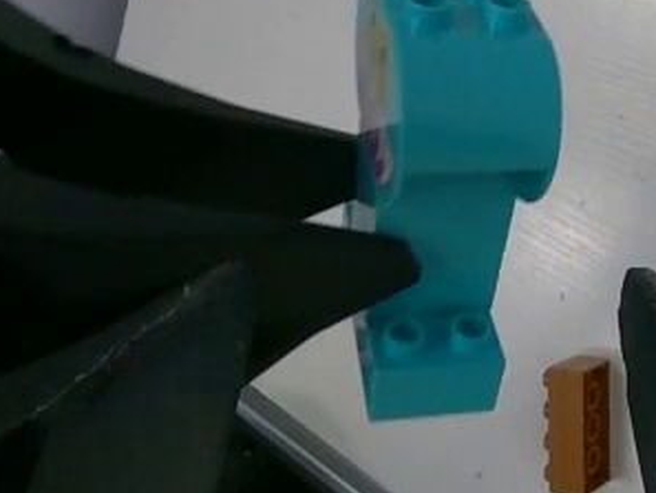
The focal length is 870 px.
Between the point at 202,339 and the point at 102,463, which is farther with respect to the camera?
the point at 202,339

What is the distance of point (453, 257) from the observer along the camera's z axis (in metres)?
0.196

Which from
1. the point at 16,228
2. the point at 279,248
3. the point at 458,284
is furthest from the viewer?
the point at 458,284

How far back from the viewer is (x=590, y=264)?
17.12 inches

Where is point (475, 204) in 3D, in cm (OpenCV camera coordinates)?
(3.2, -0.9, 18.7)

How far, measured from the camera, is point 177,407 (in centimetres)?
11.8

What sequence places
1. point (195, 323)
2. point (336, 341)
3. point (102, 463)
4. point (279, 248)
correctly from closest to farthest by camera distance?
point (102, 463), point (195, 323), point (279, 248), point (336, 341)

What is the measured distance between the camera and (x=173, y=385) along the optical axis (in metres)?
0.116

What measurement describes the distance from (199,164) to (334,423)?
0.384m

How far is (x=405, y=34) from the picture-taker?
16.7 cm

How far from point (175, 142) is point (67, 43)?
3.2 cm

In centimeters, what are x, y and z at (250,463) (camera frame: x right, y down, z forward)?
(-4.9, 14.2, 59.8)

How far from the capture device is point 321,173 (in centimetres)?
21.6

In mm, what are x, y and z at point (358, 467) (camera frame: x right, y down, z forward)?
(21, 138, 558)

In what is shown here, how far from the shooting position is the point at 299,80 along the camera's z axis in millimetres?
563

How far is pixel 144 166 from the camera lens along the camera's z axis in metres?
0.209

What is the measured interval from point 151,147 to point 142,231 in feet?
0.137

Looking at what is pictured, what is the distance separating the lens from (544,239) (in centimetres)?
45.1

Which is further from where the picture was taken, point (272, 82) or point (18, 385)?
point (272, 82)

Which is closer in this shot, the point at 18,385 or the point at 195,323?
the point at 18,385

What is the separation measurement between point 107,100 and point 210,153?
2.6cm

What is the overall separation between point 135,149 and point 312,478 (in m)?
0.408

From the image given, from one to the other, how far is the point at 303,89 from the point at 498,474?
0.264 m
